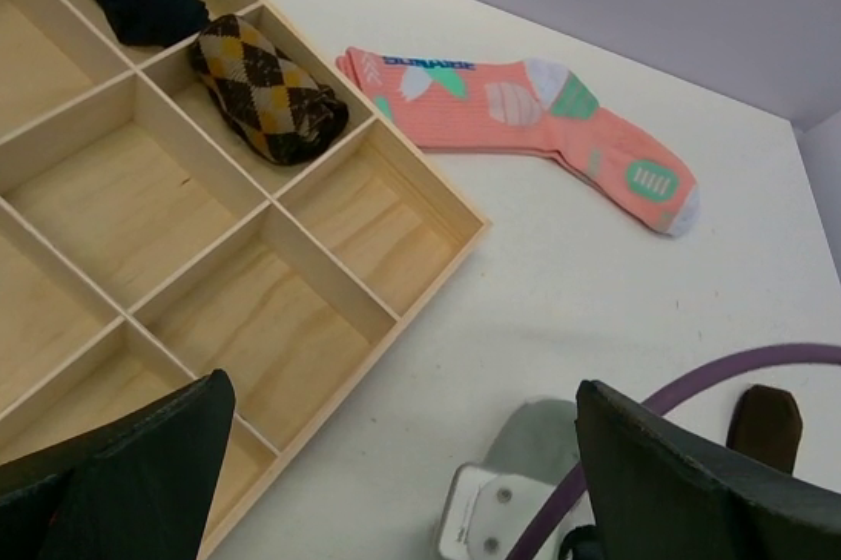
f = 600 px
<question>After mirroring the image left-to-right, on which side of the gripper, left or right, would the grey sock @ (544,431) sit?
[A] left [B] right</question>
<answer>[A] left</answer>
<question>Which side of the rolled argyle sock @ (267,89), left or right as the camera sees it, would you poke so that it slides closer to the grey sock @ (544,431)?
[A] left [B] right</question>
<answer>[A] left</answer>
